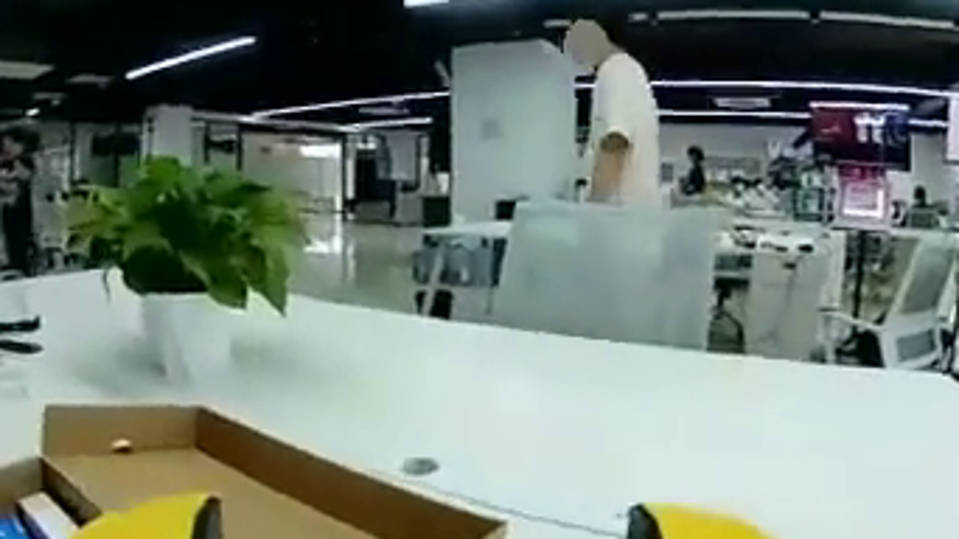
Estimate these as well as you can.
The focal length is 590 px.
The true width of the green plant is 7.3 in.
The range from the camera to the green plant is 31.9 in.
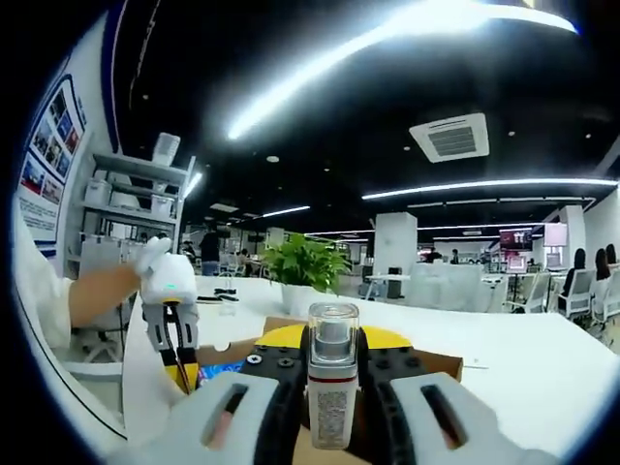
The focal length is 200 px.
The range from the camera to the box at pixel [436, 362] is 9.8 in.
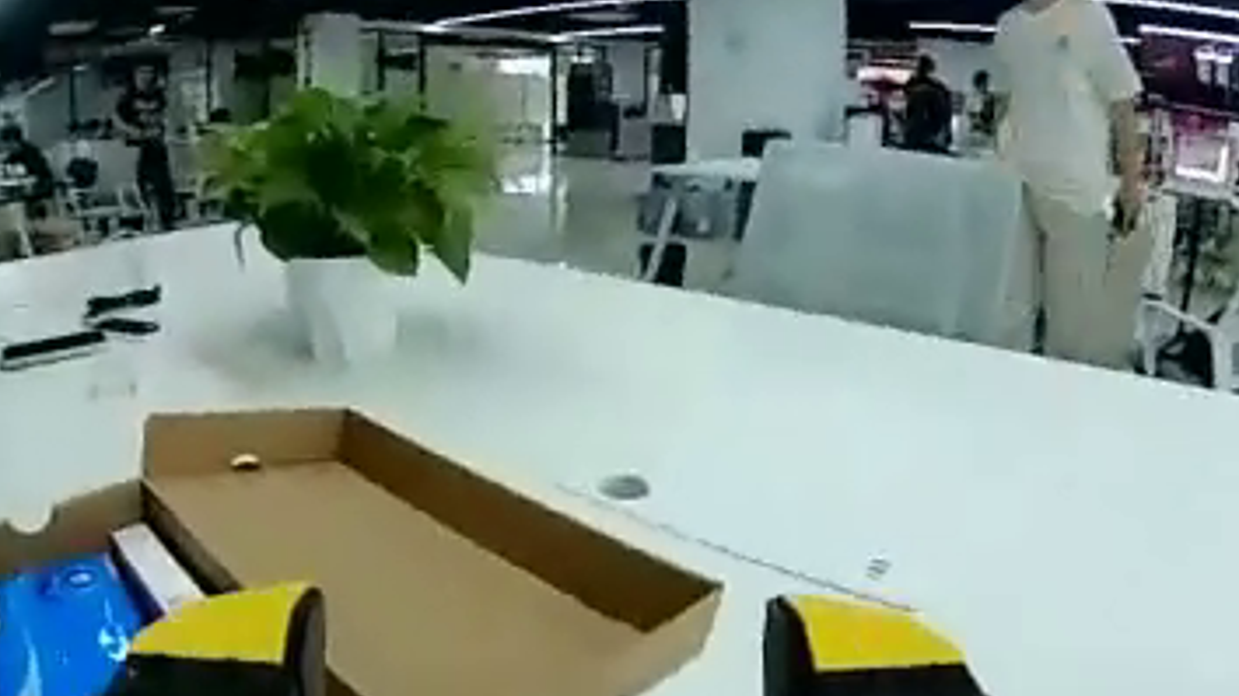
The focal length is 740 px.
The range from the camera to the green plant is 32.4 in.
